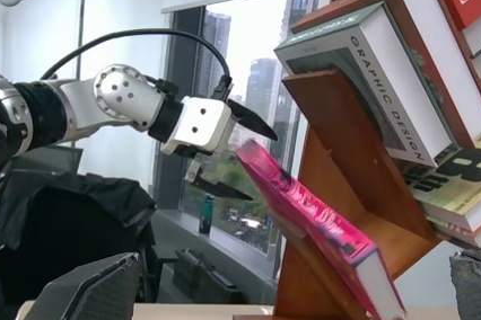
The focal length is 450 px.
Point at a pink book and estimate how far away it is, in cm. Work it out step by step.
Location: (348, 249)
Endpoints: (241, 147), (403, 310)
Size in pixels = sqrt((403 - 241)**2 + (310 - 147)**2) = 230 px
True size ~ 25.4 cm
Depth = focal length * true size / size in pixels = 450 * 25.4 / 230 = 49.7 cm
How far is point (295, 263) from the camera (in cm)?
70.8
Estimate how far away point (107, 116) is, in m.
0.459
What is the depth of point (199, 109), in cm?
46.4
